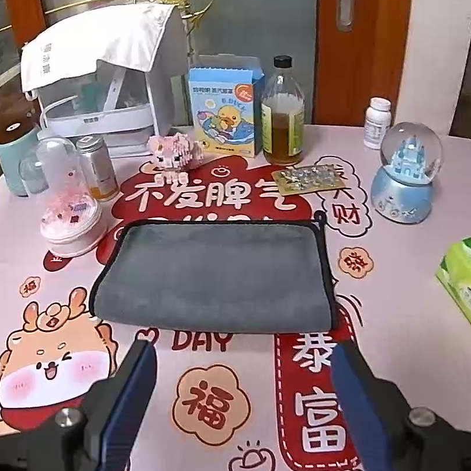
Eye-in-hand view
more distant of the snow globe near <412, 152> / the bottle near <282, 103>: the bottle
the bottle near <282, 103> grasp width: 7.3 centimetres
